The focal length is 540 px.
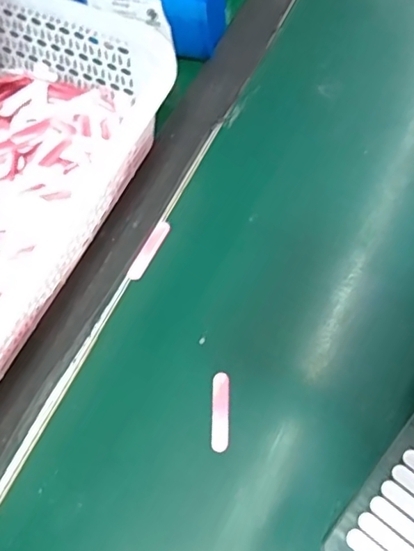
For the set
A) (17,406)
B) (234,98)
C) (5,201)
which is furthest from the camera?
(234,98)

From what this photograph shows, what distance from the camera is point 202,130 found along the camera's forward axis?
462mm

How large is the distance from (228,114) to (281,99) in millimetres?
48

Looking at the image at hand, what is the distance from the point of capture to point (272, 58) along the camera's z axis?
48.9 cm

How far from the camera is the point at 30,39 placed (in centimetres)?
46.2

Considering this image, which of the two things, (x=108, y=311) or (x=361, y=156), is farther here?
(x=361, y=156)

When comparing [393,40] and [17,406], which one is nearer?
[17,406]

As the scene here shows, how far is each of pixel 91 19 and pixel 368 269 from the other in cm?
27.2

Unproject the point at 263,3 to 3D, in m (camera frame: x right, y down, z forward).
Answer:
(0.054, -0.251, 0.519)

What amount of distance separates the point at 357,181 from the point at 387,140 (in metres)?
0.05

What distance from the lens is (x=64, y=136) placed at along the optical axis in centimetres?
44.1

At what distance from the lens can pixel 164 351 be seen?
14.76 inches

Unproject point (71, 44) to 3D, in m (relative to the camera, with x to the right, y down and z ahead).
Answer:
(-0.102, -0.176, 0.447)

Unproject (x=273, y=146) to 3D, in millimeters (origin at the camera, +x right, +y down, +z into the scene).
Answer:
(56, -106, 453)

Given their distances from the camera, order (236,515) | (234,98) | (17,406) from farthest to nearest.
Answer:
(234,98), (17,406), (236,515)

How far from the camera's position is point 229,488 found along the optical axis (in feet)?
1.08

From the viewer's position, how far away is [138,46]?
41.6 cm

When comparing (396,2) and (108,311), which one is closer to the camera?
(108,311)

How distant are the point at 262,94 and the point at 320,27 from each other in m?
0.10

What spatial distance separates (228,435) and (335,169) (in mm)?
232

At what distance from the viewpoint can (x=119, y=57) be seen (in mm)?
432

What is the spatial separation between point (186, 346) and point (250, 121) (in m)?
0.20

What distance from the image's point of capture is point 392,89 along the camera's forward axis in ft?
1.56
